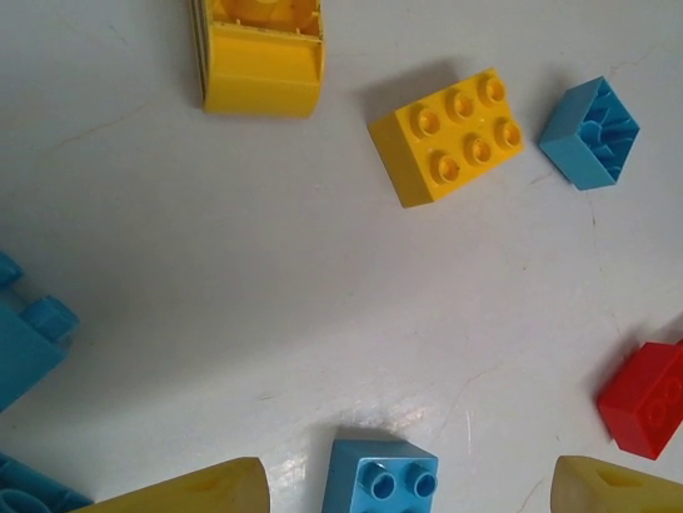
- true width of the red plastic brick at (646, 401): 0.038 m
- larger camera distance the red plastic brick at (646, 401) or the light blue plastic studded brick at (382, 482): the red plastic brick
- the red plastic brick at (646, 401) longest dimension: 0.056 m
